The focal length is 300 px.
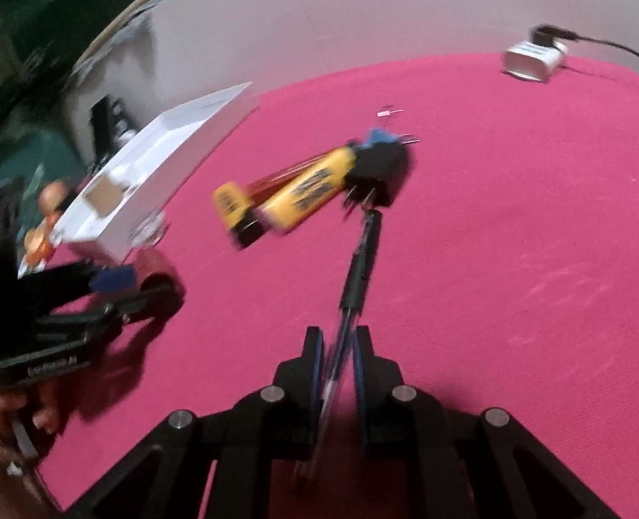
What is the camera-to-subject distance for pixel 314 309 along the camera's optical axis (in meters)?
0.15

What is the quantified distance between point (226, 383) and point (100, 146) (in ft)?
1.99

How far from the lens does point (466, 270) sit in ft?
0.43

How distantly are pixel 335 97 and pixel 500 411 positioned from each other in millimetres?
351

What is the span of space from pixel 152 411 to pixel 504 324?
18.8 centimetres

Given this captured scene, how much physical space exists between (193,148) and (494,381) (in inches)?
13.70

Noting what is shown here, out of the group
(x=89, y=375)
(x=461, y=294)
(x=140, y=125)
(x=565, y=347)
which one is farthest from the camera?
(x=140, y=125)

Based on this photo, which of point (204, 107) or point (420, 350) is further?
point (204, 107)

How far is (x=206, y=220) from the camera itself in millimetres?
241

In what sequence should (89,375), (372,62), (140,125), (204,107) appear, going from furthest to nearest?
(140,125) > (204,107) > (372,62) > (89,375)

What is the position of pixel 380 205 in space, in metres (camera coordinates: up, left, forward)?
(0.032, -0.037, 0.178)

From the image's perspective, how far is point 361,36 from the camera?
34.0cm

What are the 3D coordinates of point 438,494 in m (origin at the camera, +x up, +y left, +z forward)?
(-0.045, -0.022, 0.042)

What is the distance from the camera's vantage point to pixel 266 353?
14.3 cm

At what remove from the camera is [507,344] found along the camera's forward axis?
0.337 ft

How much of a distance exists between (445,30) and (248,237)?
0.38 m

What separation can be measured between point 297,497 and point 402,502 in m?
0.04

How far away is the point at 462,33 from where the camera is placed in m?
0.29

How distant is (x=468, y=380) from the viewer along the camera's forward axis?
0.10m

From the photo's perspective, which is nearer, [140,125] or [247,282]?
[247,282]

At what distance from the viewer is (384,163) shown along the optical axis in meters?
0.17

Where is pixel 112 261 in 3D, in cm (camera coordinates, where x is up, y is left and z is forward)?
(-0.2, 21.1, 25.5)

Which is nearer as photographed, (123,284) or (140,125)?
(123,284)
